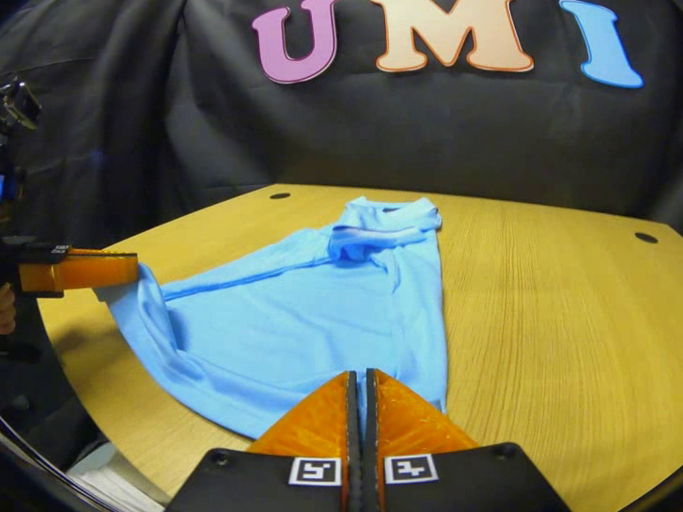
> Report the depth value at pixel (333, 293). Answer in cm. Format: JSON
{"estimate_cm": 31.5}
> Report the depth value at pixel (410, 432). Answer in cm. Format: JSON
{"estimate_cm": 8.7}
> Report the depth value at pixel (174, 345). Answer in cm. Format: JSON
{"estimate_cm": 22.3}
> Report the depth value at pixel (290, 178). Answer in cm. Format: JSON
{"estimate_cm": 83.1}
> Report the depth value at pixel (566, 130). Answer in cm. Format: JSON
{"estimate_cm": 47.2}
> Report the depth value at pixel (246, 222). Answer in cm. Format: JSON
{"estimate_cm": 57.7}
